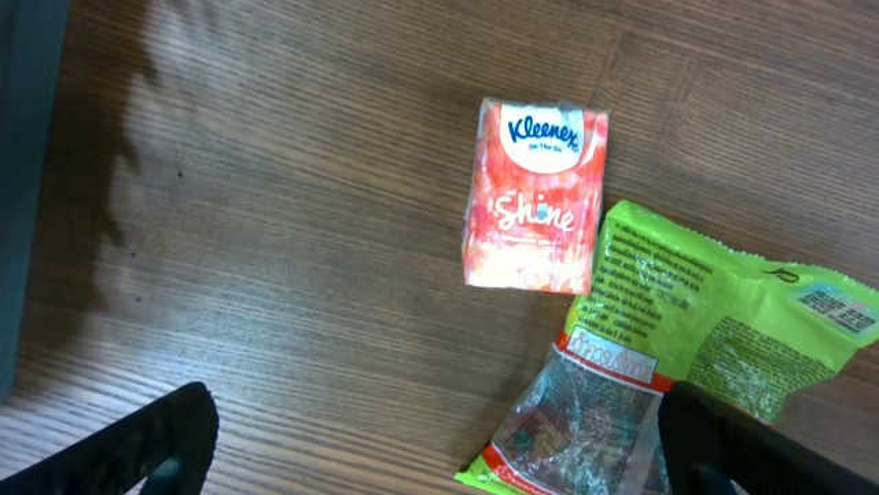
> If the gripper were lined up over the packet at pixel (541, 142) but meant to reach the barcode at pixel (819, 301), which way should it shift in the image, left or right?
right
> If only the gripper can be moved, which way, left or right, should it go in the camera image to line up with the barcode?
right
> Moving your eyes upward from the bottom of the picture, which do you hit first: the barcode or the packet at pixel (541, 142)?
the barcode
